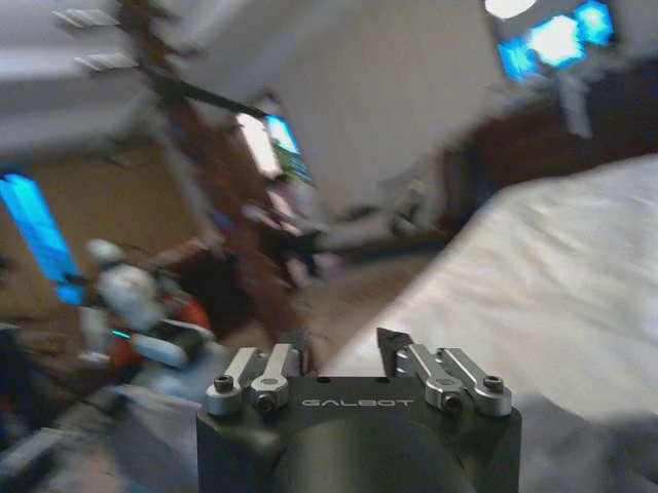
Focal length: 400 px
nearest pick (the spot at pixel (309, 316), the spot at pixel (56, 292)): the spot at pixel (309, 316)
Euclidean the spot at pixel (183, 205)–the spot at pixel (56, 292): 1.88 metres
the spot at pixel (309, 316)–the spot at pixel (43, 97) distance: 2.87 metres
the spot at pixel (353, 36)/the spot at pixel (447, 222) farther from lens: the spot at pixel (353, 36)
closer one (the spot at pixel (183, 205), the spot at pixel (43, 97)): the spot at pixel (43, 97)
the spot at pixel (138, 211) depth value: 5.06 metres
